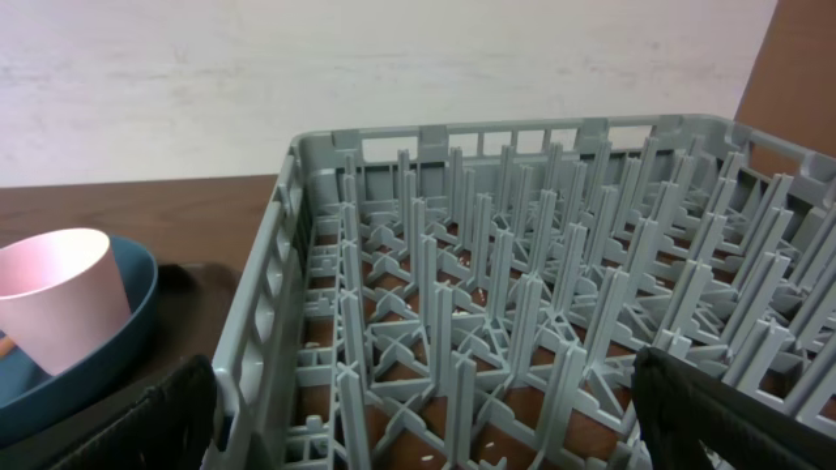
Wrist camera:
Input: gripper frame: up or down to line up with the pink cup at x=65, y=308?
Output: Down
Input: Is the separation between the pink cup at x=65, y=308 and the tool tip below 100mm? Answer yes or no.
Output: No
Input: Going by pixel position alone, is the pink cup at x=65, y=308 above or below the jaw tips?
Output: Above
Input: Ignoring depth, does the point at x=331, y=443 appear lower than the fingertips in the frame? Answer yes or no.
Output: Yes
